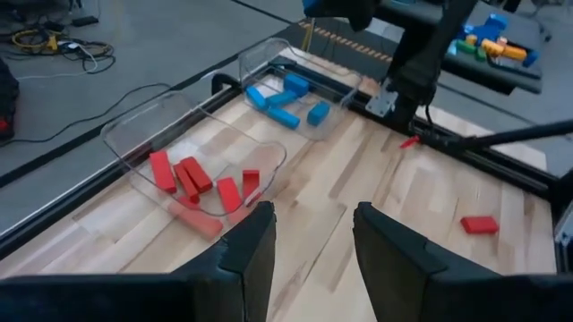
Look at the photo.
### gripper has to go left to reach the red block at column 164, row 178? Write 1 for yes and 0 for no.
1

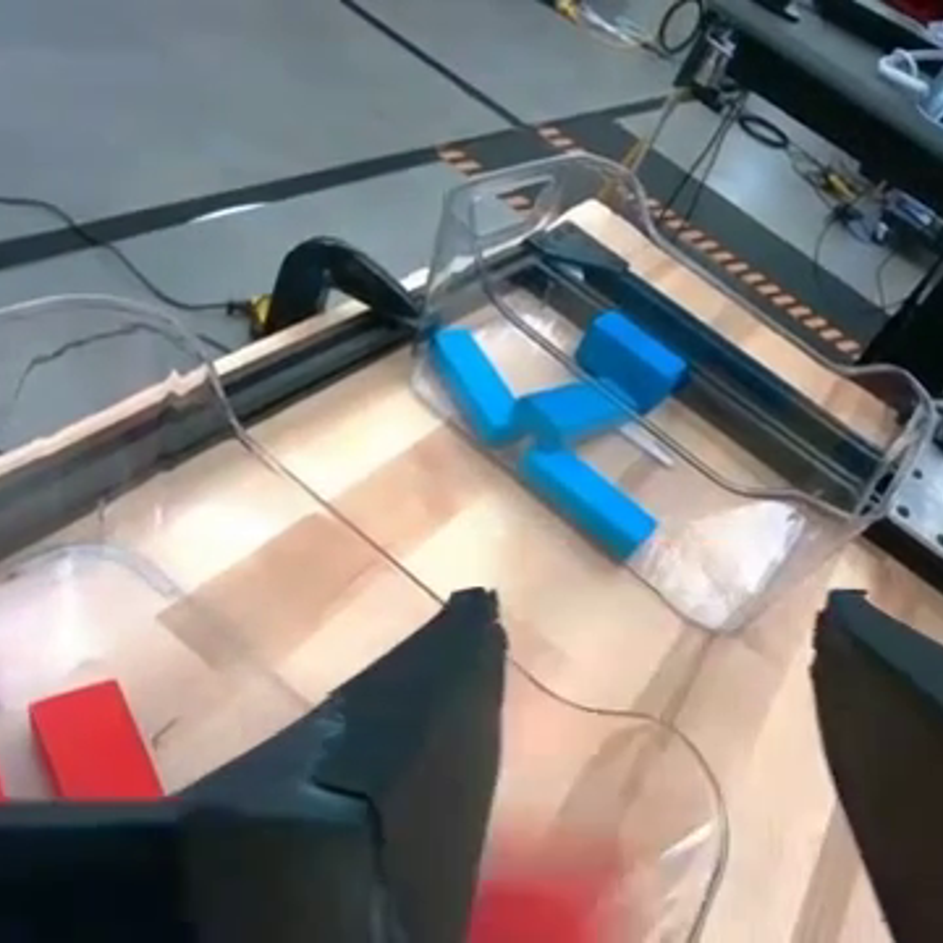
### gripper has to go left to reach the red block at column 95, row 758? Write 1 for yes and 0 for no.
1

